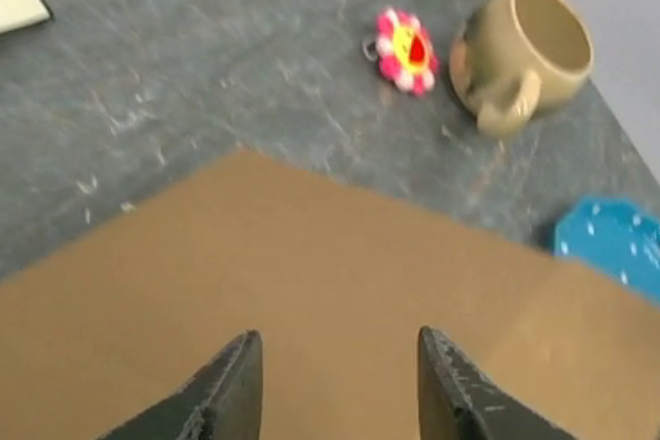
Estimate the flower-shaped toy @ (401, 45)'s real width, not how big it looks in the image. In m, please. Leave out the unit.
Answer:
0.068
